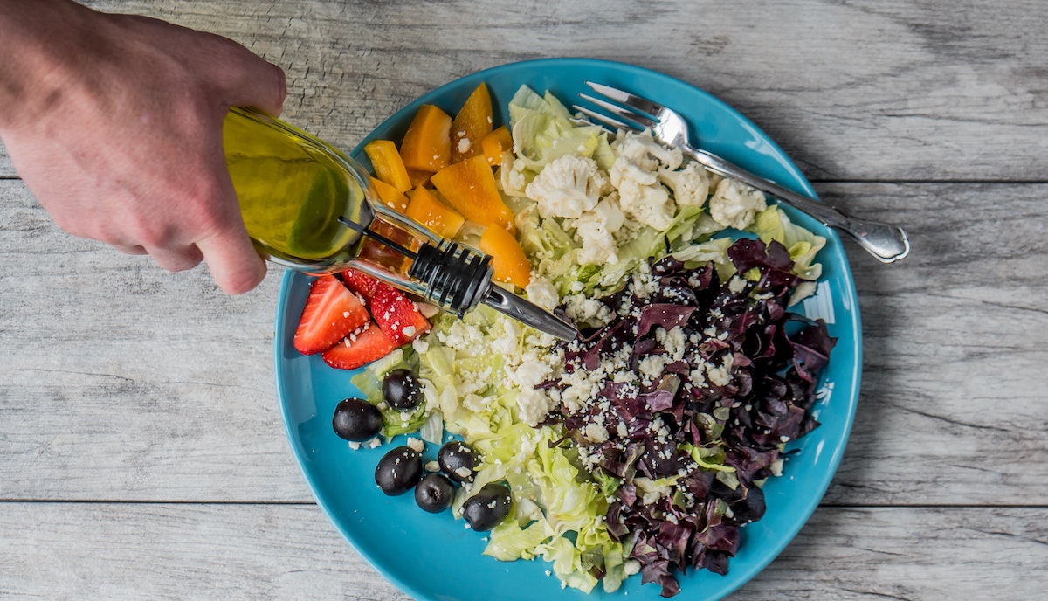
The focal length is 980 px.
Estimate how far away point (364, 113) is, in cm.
49.3
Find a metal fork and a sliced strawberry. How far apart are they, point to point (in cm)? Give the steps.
Metal fork: at (678, 135), depth ≈ 46.7 cm
Sliced strawberry: at (389, 307), depth ≈ 47.1 cm
Gap in the image plane ≈ 16.1 cm
Depth gap = 47.1 − 46.7 = 0.4 cm
Distance = √(gap in the image plane² + depth gap²) = √(16.1² + 0.4²) = 16.1 cm
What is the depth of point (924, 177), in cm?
49.4
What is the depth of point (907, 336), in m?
0.495
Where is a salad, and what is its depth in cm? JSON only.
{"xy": [634, 369], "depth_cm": 46.1}
